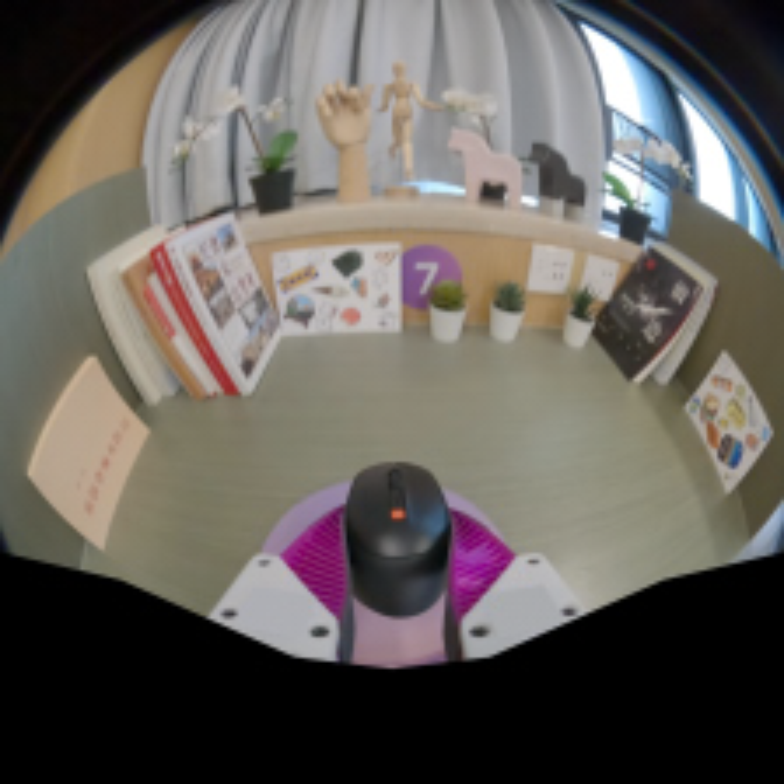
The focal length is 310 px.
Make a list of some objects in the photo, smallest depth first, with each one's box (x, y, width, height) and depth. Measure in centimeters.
book: [150, 242, 88, 154]; 25.8 cm
book: [144, 273, 76, 123]; 29.2 cm
book: [161, 214, 119, 182]; 33.5 cm
pink horse figurine: [448, 126, 74, 84]; 41.5 cm
small potted succulent: [564, 287, 34, 63]; 45.4 cm
small potted succulent: [430, 280, 36, 63]; 45.7 cm
small potted succulent: [490, 280, 35, 63]; 46.8 cm
sticker sheet: [273, 245, 129, 91]; 48.1 cm

